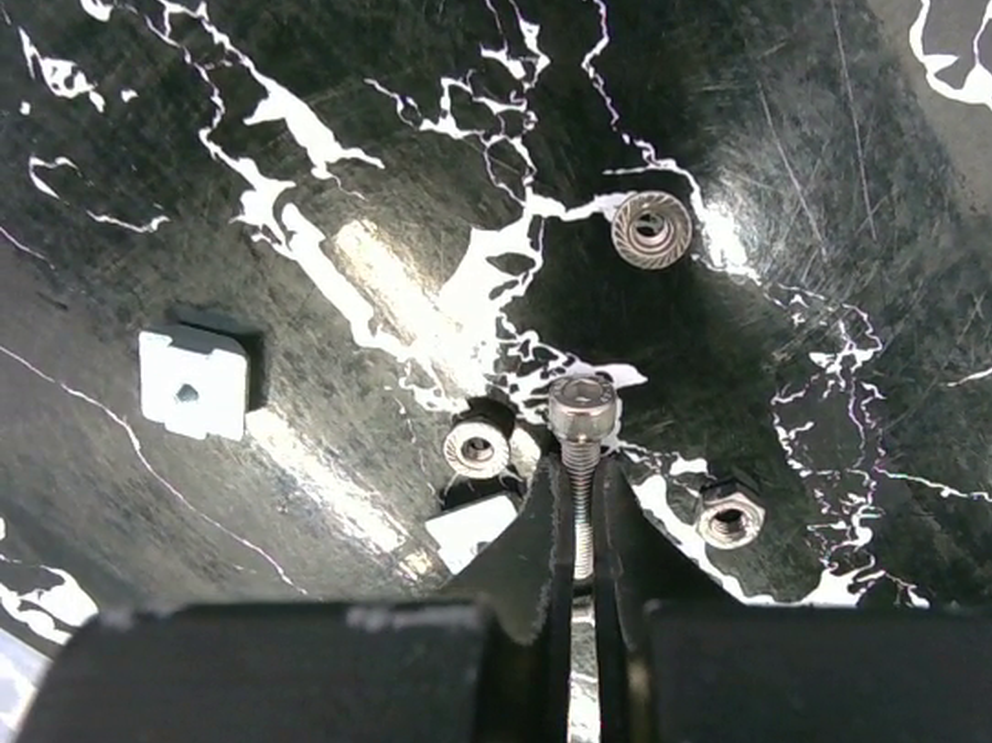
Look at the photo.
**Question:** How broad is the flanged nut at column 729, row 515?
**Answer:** 14 mm.

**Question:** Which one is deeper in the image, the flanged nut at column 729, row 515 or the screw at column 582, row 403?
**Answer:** The flanged nut.

